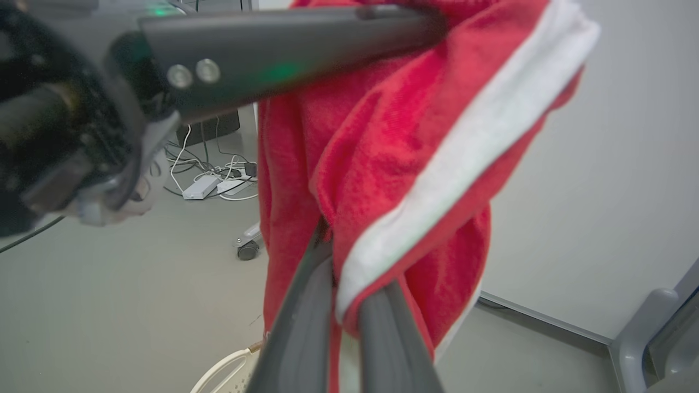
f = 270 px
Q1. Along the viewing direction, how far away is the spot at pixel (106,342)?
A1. 57.9 centimeters

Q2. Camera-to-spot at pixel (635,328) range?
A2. 49.6 centimeters

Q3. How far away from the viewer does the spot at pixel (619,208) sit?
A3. 44.2 centimeters

